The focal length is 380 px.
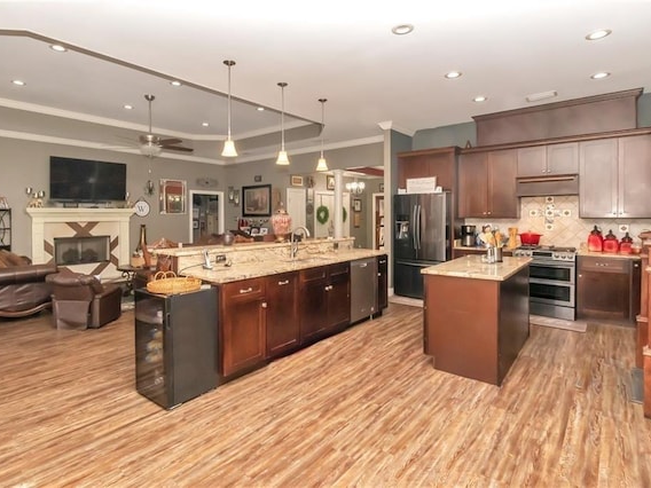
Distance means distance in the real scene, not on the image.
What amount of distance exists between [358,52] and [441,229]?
10.4 feet

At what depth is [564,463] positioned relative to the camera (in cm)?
215

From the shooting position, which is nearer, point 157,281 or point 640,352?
point 157,281

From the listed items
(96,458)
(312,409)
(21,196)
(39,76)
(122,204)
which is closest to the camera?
(96,458)

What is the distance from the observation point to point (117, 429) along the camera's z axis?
2471 millimetres

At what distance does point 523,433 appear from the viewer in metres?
2.45

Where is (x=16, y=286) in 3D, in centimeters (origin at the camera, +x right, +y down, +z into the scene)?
(-402, 56, 486)

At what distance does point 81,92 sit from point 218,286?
4088 millimetres

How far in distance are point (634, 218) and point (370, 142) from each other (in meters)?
4.11

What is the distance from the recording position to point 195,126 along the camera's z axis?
279 inches

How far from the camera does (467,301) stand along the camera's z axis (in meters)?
3.23

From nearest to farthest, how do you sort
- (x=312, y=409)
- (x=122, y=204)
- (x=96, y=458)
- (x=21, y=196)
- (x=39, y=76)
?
(x=96, y=458) < (x=312, y=409) < (x=39, y=76) < (x=21, y=196) < (x=122, y=204)

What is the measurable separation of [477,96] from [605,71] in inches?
50.5

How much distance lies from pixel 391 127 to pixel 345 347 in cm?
374

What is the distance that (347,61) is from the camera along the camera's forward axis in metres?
3.62

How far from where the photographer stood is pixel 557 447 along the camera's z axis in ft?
7.53

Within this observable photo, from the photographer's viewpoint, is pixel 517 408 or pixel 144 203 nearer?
pixel 517 408

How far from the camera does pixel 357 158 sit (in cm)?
725

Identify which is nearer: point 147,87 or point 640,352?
point 640,352

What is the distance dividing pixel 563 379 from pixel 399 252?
3272mm

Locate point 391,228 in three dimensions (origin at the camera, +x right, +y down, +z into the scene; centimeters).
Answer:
(109, -26, 631)

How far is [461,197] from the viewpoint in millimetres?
5979

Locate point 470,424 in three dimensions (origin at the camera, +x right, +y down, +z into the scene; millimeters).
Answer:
(972, 1211, 2555)
